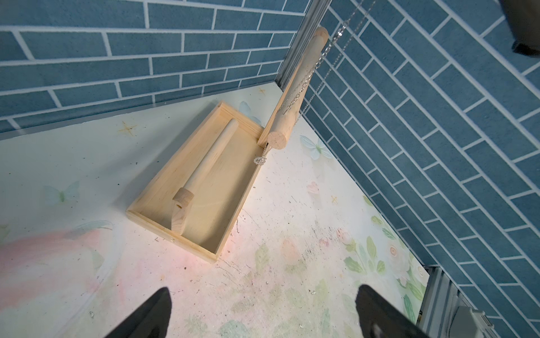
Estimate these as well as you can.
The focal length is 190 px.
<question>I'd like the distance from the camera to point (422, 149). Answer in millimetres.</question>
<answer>464 mm</answer>
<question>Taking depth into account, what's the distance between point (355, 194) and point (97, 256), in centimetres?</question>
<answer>57.7 cm</answer>
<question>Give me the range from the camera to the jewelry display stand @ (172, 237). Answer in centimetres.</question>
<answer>28.4 cm</answer>
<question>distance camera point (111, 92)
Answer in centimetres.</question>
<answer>35.6 cm</answer>
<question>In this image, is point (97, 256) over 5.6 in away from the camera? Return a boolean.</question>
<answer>true</answer>
